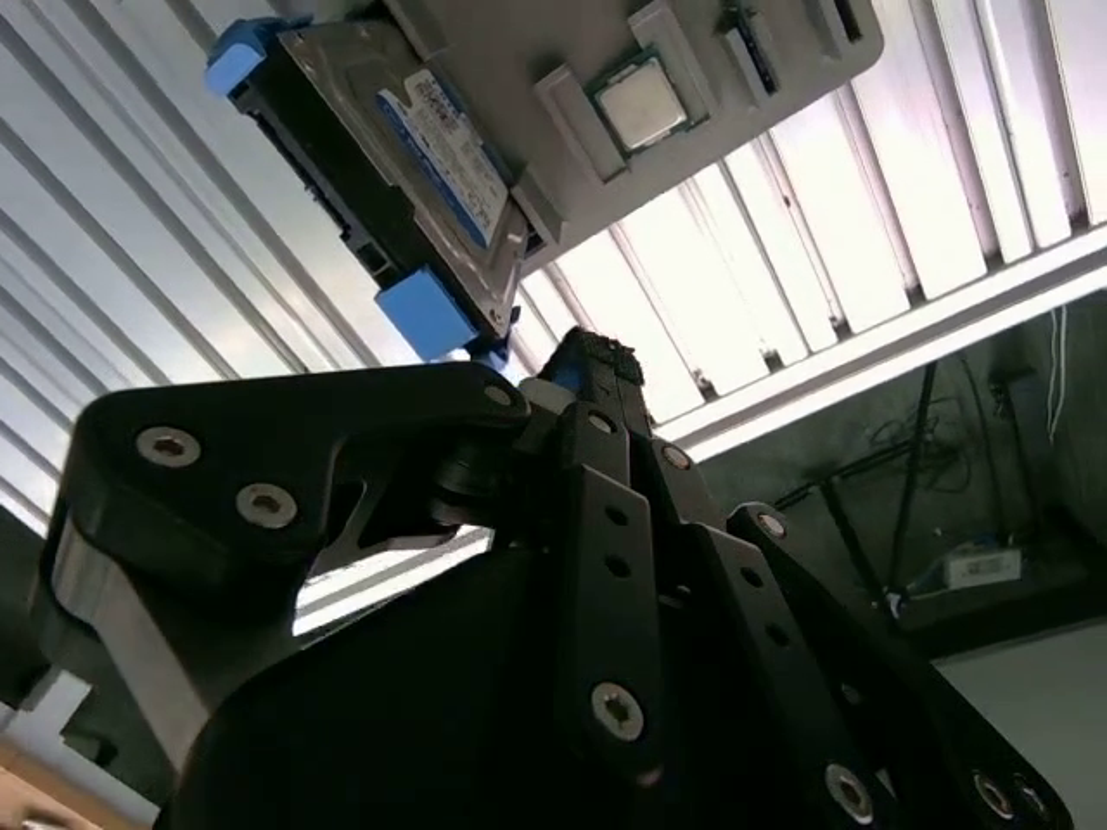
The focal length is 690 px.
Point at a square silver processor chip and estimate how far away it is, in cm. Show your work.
Location: (640, 102)
Opposite edges: (622, 71), (659, 138)
Size in pixels = sqrt((659 - 622)**2 + (138 - 71)**2) = 77 px
Physical size ~ 3.3 cm
Distance from the camera = focal length * physical size / size in pixels = 690 * 3.3 / 77 = 29.6 cm
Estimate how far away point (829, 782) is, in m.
0.07
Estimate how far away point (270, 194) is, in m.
0.35
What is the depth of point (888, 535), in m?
1.47
